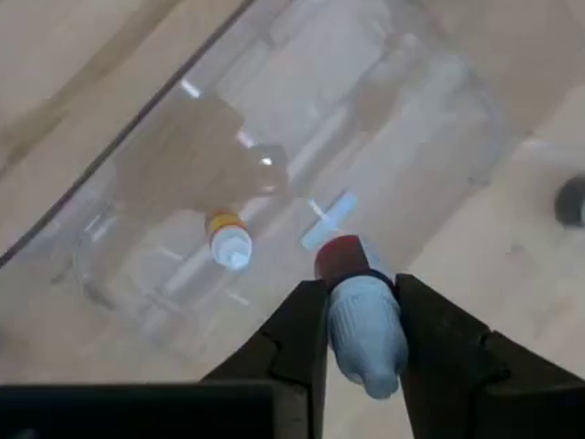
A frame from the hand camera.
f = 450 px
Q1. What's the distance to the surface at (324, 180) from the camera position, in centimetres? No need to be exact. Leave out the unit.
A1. 24

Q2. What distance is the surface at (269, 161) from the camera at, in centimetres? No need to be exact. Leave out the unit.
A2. 23

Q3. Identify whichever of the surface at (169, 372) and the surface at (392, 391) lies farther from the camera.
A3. surface at (169, 372)

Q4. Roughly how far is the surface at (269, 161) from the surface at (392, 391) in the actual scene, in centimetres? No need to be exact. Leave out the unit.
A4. 16

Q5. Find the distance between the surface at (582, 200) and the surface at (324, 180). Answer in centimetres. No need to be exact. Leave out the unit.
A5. 17

